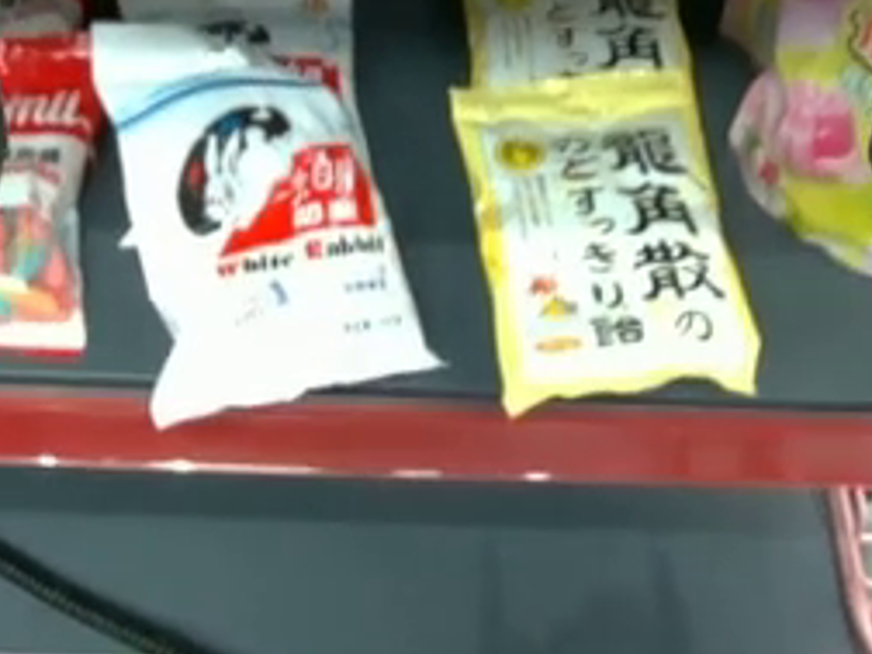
Input: Give me the width of the yellow-green pack at pixel (614,275), please. (in cm) Don't use digits.
Output: ten centimetres
Input: Need depth of the yellow-green pack at pixel (614,275) from the camera. (in cm) Don't use digits.
Output: forty-eight centimetres
